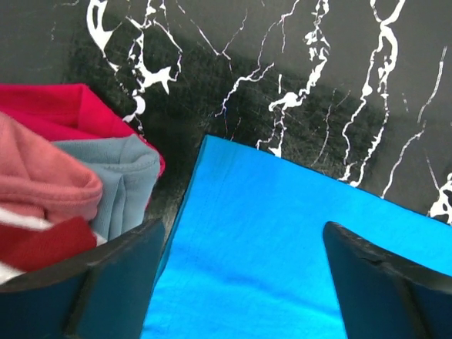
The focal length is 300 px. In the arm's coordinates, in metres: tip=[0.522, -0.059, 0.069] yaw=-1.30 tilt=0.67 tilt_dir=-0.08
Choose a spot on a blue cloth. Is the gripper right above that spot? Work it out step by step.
Blue cloth: at (243, 298)
Where the gripper would land: (223, 198)
Offset right in the image ≈ 0.016 m
Offset up in the image ≈ -0.078 m
Image right, in the arm's axes = (cos(yaw), sin(yaw)) = (cos(-1.30), sin(-1.30)) = (0.267, -0.964)
Image up, in the arm's axes = (-sin(yaw), cos(yaw)) = (0.964, 0.267)
Move = offset right × image right + offset up × image up = 0.016 × (0.267, -0.964) + (-0.078) × (0.964, 0.267) = (-0.071, -0.036) m
Target = tip + move = (0.522, -0.059) + (-0.071, -0.036) = (0.451, -0.095) m
Length of the move = √((-0.071)² + (-0.036)²) = 0.080 m
Lined up (within 0.02 m)? 0.080 ≥ 0.02, so no
